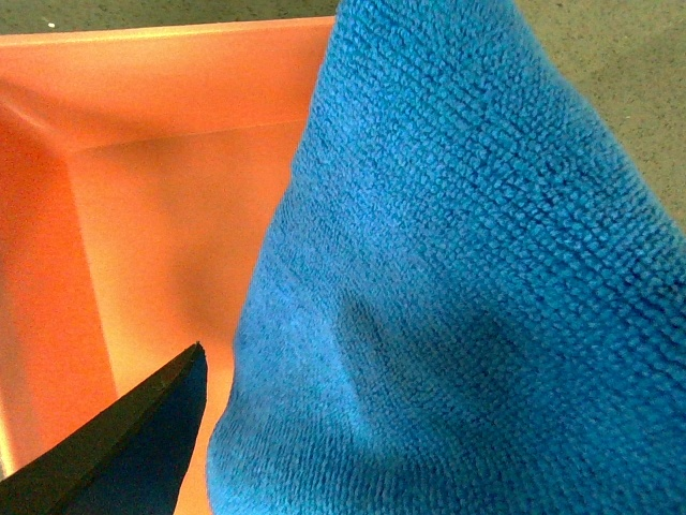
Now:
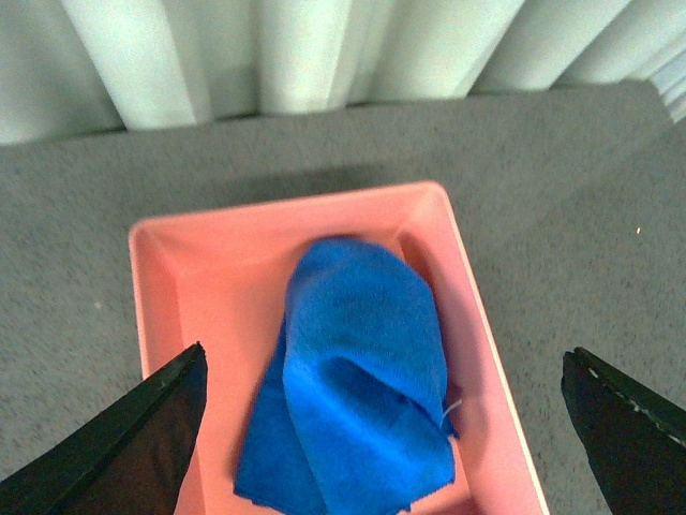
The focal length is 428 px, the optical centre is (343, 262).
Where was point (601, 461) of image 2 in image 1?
on the gripper
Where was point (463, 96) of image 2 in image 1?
out of view
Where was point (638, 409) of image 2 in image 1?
on the gripper
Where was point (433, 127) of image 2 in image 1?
out of view
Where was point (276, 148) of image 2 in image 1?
out of view
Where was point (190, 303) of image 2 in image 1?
[92, 195]
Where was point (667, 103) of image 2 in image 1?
out of view
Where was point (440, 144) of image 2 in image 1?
out of view
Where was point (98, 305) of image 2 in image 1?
out of view
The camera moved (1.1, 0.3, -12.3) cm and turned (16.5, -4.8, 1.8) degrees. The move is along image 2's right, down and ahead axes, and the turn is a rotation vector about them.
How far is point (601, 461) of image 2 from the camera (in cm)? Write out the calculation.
In image 1: it moves with the camera, so can't triangulate
Estimated depth: about 8.7 cm
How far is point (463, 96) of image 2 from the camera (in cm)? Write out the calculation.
In image 1: out of view, so can't triangulate
Estimated depth: about 49.4 cm
